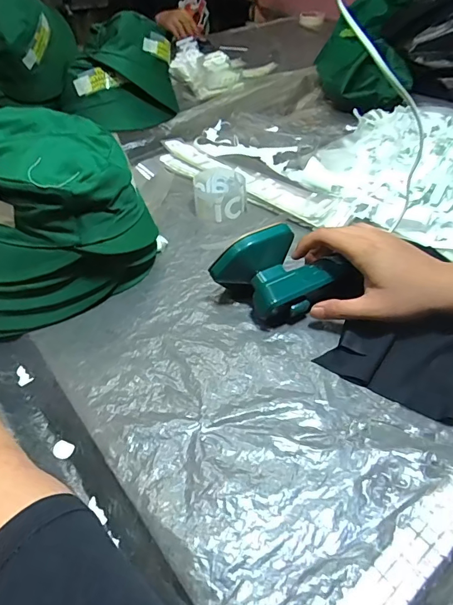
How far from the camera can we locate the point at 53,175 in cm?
38.7

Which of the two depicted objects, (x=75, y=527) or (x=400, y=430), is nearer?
(x=75, y=527)

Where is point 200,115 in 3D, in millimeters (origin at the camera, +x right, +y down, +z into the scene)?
(-48, -336, 765)

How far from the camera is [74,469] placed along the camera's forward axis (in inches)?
13.98

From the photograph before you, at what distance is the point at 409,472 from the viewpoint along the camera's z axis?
1.046 ft

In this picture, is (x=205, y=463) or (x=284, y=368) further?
(x=284, y=368)

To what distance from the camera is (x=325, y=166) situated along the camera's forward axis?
68.3 centimetres

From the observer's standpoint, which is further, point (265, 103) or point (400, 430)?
point (265, 103)

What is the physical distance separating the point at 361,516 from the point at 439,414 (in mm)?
117

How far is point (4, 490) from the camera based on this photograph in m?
0.201

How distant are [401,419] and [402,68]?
80.3 centimetres

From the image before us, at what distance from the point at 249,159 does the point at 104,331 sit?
1.480 feet

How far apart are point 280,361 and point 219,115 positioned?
1.865ft

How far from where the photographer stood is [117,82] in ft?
2.280

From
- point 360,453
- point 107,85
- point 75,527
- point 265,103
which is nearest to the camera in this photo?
point 75,527

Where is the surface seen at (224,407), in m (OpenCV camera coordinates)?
(-0.002, 0.093, 0.376)

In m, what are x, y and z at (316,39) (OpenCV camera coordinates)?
(0.296, -0.858, 1.388)

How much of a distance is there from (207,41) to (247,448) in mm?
1382

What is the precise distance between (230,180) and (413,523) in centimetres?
47.6

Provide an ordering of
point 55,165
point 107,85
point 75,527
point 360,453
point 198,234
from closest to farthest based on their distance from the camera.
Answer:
point 75,527, point 360,453, point 55,165, point 198,234, point 107,85

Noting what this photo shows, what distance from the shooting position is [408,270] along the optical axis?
1.332 feet

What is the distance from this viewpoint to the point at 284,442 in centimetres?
35.0

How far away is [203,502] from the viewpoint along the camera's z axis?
316mm
